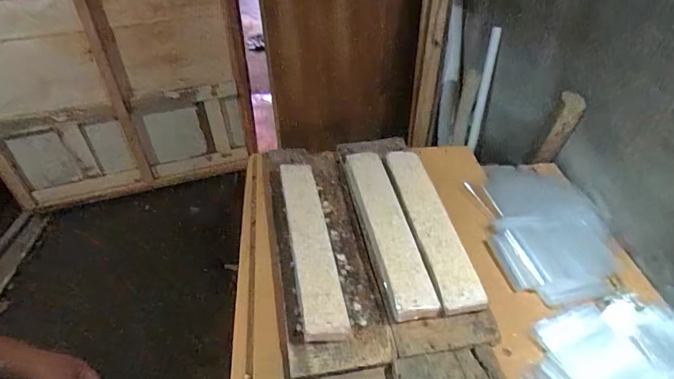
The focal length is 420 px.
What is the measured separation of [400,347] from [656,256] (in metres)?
0.526

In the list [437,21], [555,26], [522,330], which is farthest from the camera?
[437,21]

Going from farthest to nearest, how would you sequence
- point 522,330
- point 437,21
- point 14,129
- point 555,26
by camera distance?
point 14,129, point 437,21, point 555,26, point 522,330

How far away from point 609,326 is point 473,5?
1047mm

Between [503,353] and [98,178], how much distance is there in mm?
1820

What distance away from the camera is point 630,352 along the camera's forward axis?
2.039ft

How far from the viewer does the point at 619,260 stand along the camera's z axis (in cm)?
76.5

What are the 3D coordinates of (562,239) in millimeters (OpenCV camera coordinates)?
(424, 94, 788)

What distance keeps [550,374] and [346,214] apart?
41.2 cm

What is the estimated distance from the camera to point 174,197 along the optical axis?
200.9 centimetres

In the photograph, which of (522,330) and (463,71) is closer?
(522,330)

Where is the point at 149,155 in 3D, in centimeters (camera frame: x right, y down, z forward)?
(-85.4, -15.3, 191.2)

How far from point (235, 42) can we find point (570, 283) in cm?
153.1

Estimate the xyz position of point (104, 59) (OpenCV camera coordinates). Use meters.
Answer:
(-0.863, -0.482, 1.554)

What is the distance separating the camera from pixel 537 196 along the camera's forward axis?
0.892 meters

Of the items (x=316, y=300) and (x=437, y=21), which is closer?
(x=316, y=300)

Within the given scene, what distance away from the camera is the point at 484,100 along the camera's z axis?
1385mm

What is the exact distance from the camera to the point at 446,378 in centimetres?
57.5

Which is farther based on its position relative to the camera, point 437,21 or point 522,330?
point 437,21

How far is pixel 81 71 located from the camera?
5.199 feet

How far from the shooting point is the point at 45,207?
1.732 meters

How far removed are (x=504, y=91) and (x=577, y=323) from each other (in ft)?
2.705

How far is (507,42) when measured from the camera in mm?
1193
